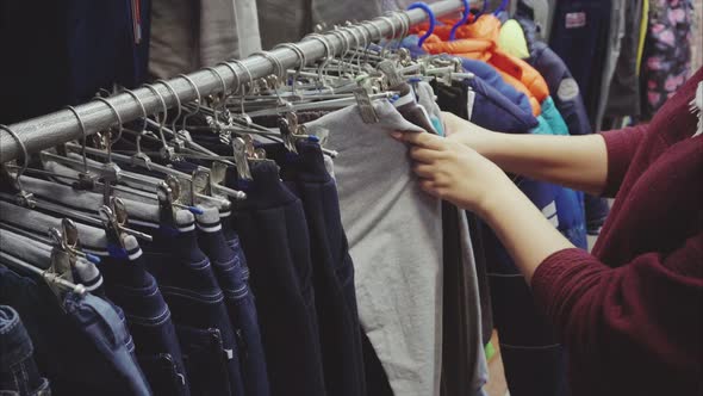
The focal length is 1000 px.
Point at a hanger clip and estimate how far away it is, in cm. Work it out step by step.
Position in the image: (60, 259)
Opposite edges: (60, 295), (62, 224)
Apparent size = sqrt((62 - 60)^2 + (295 - 224)^2) = 71 px
Real size: about 6.2 cm
Distance = focal length * real size / apparent size = 1000 * 6.2 / 71 = 87.3 cm
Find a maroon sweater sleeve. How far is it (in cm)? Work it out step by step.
Position in the image: (621, 154)
Opposite edges: (607, 196), (630, 127)
Apparent size = sqrt((630 - 607)^2 + (196 - 127)^2) = 73 px
Real size: about 10.7 cm
Distance = focal length * real size / apparent size = 1000 * 10.7 / 73 = 146.6 cm
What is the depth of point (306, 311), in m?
1.063
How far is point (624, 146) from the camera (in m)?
1.456
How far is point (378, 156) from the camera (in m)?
1.241
